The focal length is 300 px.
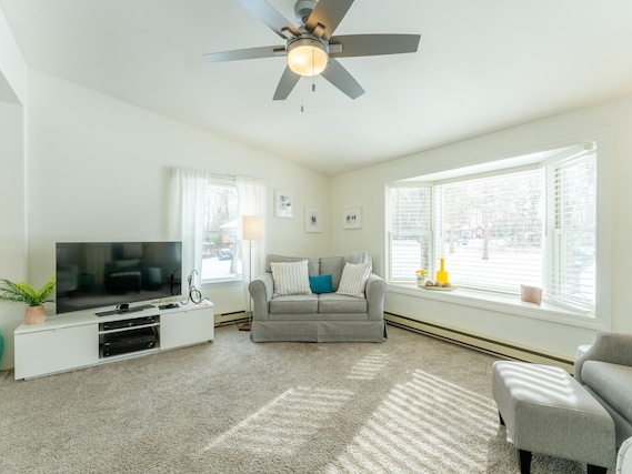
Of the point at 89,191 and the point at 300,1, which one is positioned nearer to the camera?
the point at 300,1

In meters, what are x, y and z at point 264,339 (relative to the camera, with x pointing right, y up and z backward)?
(-0.58, -1.17, -3.41)

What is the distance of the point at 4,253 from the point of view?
274 centimetres

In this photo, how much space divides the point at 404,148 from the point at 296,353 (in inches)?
107

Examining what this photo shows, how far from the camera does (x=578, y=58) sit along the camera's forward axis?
1.94 m

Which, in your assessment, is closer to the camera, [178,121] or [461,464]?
[461,464]

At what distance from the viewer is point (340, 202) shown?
4.96 meters

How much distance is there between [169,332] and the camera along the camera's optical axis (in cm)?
317

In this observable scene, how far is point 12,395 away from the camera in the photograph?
2.29 metres

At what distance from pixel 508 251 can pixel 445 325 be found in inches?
43.4

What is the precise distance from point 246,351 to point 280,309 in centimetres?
57

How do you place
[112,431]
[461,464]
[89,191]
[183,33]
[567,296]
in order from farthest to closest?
[89,191] → [567,296] → [183,33] → [112,431] → [461,464]

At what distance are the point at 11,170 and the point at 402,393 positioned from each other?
13.1 feet

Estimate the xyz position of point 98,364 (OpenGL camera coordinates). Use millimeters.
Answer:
(-2061, -1210, -2826)

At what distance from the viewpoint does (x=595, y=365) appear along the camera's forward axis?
68.1 inches

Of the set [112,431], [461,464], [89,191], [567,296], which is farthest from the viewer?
[89,191]

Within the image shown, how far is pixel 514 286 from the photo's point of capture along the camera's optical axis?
3300 millimetres

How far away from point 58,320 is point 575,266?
4796 millimetres

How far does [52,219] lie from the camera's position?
3066 millimetres

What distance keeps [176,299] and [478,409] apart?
337 cm

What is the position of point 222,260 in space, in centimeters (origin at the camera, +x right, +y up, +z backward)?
(-131, -33, -418)

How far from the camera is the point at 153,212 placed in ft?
11.9

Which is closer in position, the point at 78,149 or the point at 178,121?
the point at 78,149
